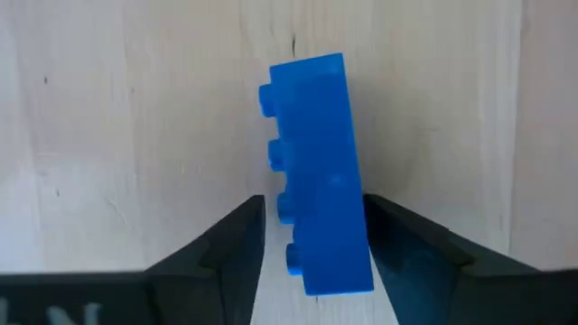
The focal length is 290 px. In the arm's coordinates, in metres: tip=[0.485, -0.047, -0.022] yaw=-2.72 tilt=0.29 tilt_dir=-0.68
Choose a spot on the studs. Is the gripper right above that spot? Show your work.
Studs: at (287, 208)
Where the gripper would land: (316, 210)
Offset right in the picture ≈ -0.007 m
Offset up in the picture ≈ 0.010 m
Picture right, in the arm's axes = (cos(yaw), sin(yaw)) = (cos(-2.72), sin(-2.72)) = (-0.912, -0.409)
Picture up, in the arm's axes = (-sin(yaw), cos(yaw)) = (0.409, -0.912)
Move = offset right × picture right + offset up × picture up = -0.007 × (-0.912, -0.409) + 0.010 × (0.409, -0.912) = (0.010, -0.006) m
New position = tip + move = (0.485, -0.047) + (0.010, -0.006) = (0.495, -0.053) m
Distance to move = √(0.010² + (-0.006)²) = 0.012 m
Lined up (within 0.02 m)? 0.012 < 0.02, so yes
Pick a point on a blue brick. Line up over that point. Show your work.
Blue brick: at (316, 171)
Where the gripper would land: (316, 210)
Offset right in the picture ≈ 0.001 m
Offset up in the picture ≈ 0.019 m
Picture right, in the arm's axes = (cos(yaw), sin(yaw)) = (cos(-2.72), sin(-2.72)) = (-0.912, -0.409)
Picture up, in the arm's axes = (-sin(yaw), cos(yaw)) = (0.409, -0.912)
Move = offset right × picture right + offset up × picture up = 0.001 × (-0.912, -0.409) + 0.019 × (0.409, -0.912) = (0.007, -0.018) m
New position = tip + move = (0.485, -0.047) + (0.007, -0.018) = (0.492, -0.065) m
Distance to move = √(0.007² + (-0.018)²) = 0.019 m
Lined up before the move (within 0.02 m)? 0.019 < 0.02, so yes
